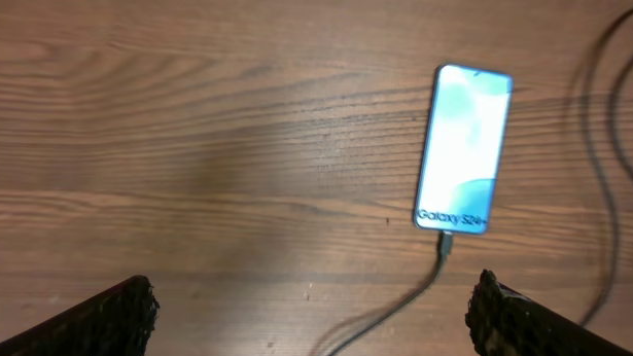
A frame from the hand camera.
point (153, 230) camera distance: 0.303 meters.
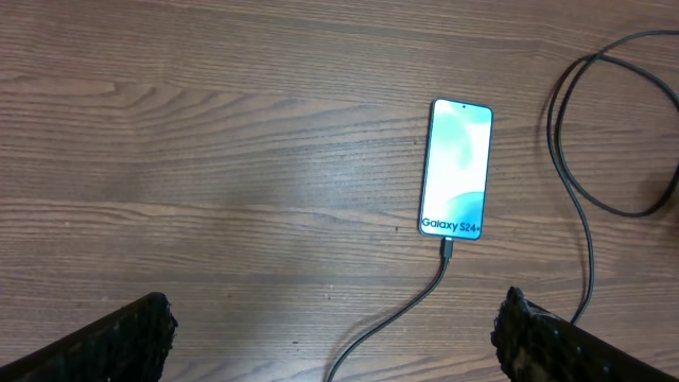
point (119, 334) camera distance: 0.074 meters.
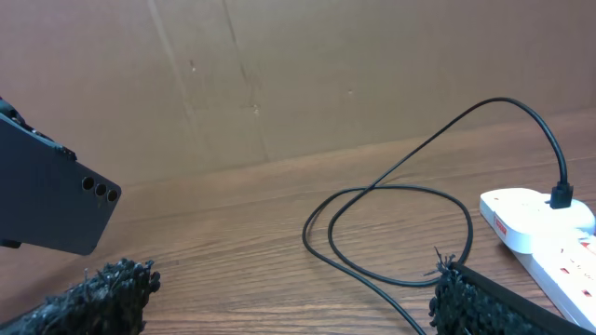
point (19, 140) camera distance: 0.230 meters.
